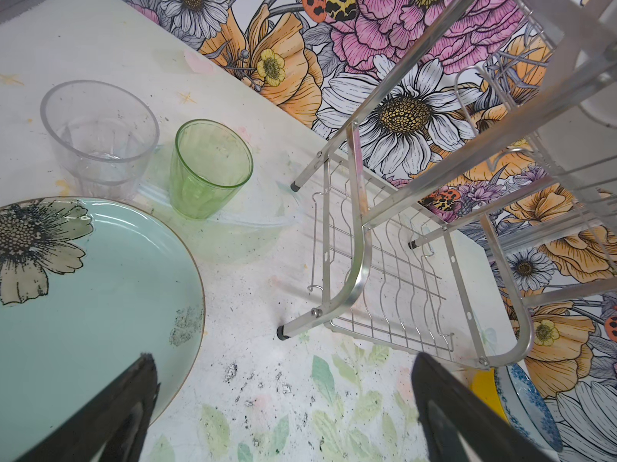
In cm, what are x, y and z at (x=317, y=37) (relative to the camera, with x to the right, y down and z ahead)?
(1.5, -32.3, 45.6)

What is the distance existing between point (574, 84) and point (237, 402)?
0.326m

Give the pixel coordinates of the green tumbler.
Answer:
[209, 171]

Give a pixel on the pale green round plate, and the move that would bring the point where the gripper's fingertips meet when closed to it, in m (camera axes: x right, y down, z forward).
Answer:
(65, 320), offset (-0.194, 0.022, 0.107)

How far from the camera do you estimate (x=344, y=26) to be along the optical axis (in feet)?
1.449

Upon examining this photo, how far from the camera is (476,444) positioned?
7.3cm

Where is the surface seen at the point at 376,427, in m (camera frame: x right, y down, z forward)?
(0.085, 0.237, 0.352)

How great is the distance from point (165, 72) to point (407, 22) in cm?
40.2

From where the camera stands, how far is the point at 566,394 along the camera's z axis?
2.195 ft

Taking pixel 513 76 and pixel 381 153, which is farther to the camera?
pixel 381 153

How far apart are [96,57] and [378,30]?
43.7 centimetres

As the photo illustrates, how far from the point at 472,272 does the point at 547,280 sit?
0.220 metres

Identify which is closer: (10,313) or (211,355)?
(10,313)

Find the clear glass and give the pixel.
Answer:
(99, 132)

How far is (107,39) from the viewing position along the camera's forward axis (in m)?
0.344

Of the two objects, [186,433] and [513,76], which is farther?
[513,76]

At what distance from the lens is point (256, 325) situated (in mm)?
309

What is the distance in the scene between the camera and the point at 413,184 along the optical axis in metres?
0.217

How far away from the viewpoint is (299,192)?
45.4 cm

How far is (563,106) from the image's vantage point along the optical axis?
13.0 centimetres
